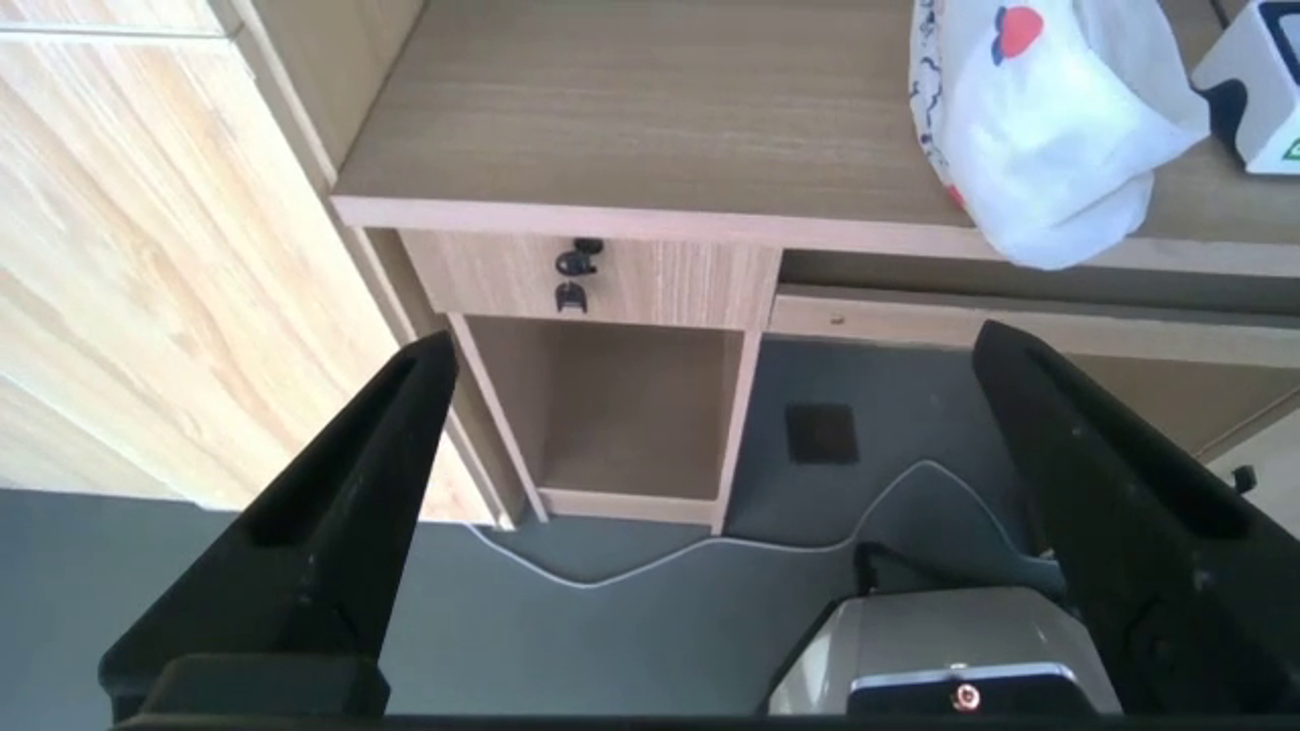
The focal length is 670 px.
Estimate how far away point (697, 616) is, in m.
0.997
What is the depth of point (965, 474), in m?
1.106
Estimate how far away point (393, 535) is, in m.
0.103
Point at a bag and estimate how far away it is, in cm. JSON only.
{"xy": [1059, 108], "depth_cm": 34.9}
